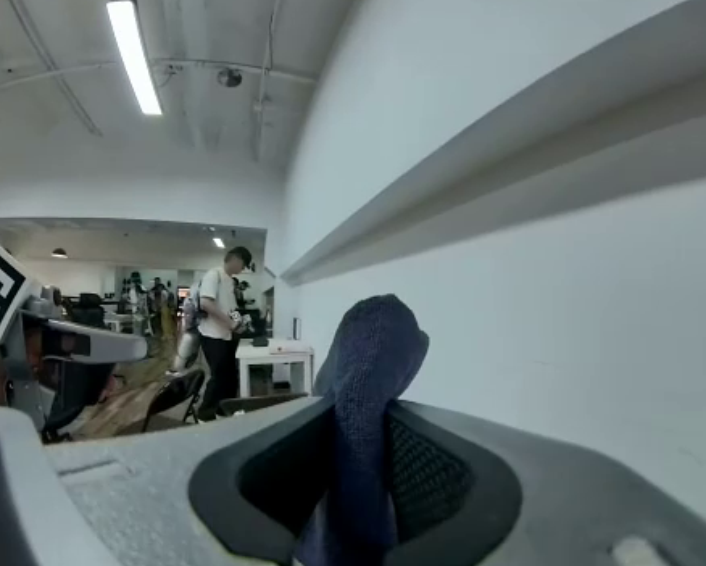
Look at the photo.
Q: How much distance separates the camera from the spot at pixel (510, 374) in millimeters? No need to be exact.
A: about 423 mm
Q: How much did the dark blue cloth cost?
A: Can't tell from the photo.
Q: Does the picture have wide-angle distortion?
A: Yes, straight lines look curved.
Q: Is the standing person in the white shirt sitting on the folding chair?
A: No, they're standing.
